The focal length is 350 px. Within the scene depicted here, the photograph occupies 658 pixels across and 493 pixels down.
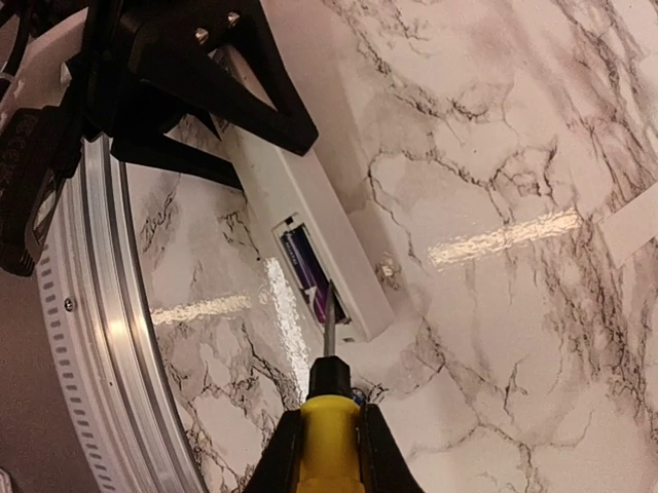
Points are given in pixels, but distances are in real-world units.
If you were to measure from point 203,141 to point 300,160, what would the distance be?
0.285 ft

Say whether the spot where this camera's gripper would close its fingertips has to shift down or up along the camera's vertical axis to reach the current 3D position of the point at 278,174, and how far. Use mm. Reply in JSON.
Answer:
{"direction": "up", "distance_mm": 80}

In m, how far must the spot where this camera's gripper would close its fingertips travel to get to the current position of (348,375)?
0.016

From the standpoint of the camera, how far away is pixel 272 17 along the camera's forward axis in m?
0.189

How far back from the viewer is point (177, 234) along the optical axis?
0.656 ft

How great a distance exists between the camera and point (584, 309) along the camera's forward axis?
144 millimetres

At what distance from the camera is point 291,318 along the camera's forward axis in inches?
7.14

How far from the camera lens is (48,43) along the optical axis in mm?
83

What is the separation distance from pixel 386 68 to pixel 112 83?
134 millimetres

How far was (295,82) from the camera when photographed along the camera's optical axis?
184 millimetres

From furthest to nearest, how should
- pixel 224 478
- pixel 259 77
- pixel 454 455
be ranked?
pixel 224 478 > pixel 454 455 > pixel 259 77

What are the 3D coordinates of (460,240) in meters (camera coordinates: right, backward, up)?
(0.067, -0.162, 0.001)

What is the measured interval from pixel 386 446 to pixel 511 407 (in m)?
0.123

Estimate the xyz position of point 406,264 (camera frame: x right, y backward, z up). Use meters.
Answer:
(0.041, -0.168, -0.010)

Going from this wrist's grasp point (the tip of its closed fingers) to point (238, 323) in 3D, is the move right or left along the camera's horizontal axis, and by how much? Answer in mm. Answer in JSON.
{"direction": "left", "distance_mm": 48}

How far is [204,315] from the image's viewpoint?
19.4 centimetres

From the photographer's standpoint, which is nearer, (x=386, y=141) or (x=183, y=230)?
(x=386, y=141)

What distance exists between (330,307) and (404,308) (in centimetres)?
4.7

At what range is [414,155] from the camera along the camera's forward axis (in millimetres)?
168

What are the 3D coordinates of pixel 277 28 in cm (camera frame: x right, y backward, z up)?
(-2.7, -18.8, 13.2)

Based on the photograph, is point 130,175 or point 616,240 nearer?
point 616,240

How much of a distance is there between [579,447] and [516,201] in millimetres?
145

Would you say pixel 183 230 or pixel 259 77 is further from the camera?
pixel 183 230

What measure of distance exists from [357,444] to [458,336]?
9.8 cm

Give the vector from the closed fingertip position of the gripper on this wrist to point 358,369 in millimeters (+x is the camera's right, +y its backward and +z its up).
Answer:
(17, -78, -12)

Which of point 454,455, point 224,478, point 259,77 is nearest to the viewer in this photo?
point 259,77

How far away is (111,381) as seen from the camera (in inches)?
8.39
